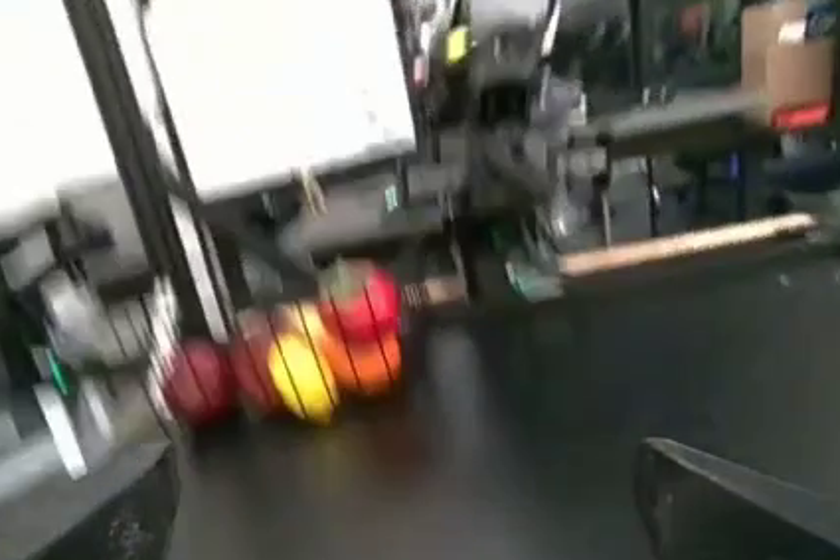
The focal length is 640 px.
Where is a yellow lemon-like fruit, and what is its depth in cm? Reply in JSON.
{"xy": [303, 382], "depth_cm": 55.8}
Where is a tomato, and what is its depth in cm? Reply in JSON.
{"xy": [360, 303], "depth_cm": 53.0}
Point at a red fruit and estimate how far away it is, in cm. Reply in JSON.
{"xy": [198, 392], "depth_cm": 59.4}
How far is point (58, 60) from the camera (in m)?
2.873
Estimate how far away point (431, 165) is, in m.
0.541
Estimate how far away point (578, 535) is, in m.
0.361
